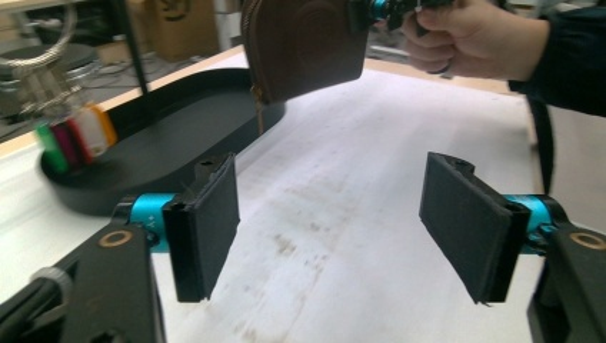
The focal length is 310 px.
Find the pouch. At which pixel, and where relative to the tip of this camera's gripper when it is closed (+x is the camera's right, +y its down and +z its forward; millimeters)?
[308, 43], offset (-6, -101, 114)

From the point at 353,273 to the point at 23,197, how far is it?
30.2 centimetres

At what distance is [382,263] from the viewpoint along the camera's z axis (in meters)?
0.229

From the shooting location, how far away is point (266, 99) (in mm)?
230

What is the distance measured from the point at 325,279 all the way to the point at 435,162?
139 mm

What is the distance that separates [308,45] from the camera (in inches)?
8.96

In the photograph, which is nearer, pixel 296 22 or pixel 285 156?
pixel 296 22

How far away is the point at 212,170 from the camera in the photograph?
92 millimetres

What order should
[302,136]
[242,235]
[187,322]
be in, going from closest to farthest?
[187,322]
[242,235]
[302,136]

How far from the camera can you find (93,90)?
6.462 ft

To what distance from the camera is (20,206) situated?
0.273 metres

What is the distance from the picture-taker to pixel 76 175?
30.6 cm

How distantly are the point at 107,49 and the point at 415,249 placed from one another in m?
2.760

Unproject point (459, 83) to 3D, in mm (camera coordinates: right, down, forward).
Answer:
(256, -144, 505)

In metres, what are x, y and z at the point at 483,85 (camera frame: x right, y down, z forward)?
(0.294, -0.141, 0.502)

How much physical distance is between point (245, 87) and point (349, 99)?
15.7 centimetres

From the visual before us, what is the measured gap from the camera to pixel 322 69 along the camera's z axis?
24.4 cm

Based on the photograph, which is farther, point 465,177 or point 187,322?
point 187,322
